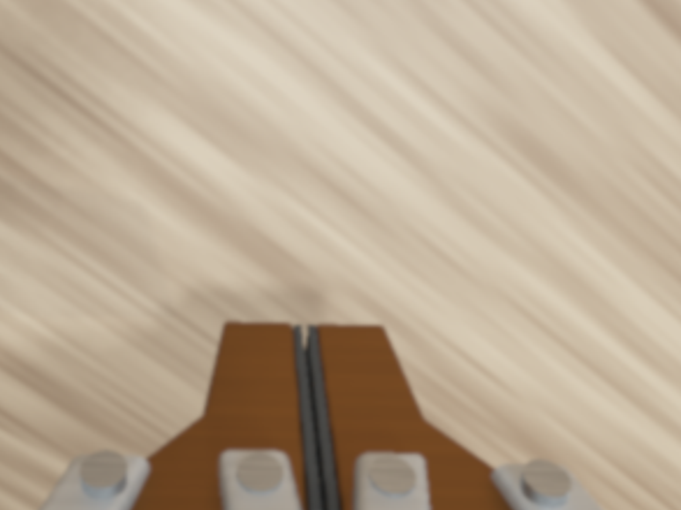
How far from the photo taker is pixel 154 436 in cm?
13.1

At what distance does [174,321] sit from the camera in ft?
0.401

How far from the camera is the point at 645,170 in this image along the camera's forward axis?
0.403ft

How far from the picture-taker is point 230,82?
10.7cm
